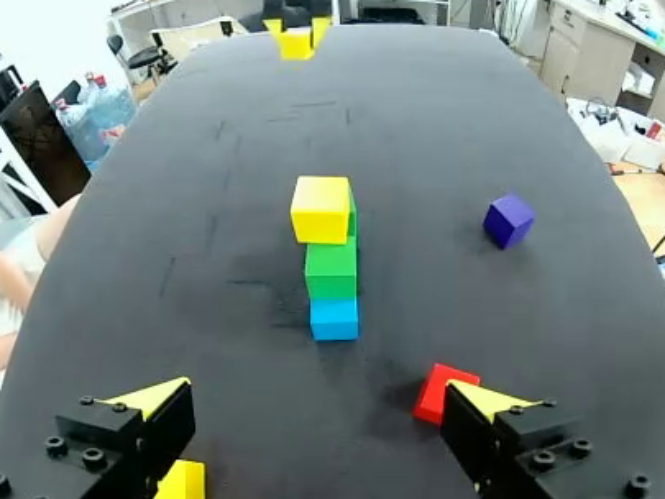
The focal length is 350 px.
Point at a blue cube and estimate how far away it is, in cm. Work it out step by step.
Pixel: (335, 317)
Edge pixels: (310, 320), (358, 318)
Size in pixels = √((358 - 310)² + (320 - 318)²) = 48 px
Physical size ≈ 3.0 cm
Distance = focal length × physical size / size in pixels = 350 × 3.0 / 48 = 21.9 cm
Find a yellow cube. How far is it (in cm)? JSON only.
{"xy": [321, 209], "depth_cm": 19.1}
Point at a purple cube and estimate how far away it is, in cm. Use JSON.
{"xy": [509, 217], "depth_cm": 24.7}
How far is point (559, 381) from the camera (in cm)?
19.6
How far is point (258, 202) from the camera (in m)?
0.33
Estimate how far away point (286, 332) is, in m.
0.25
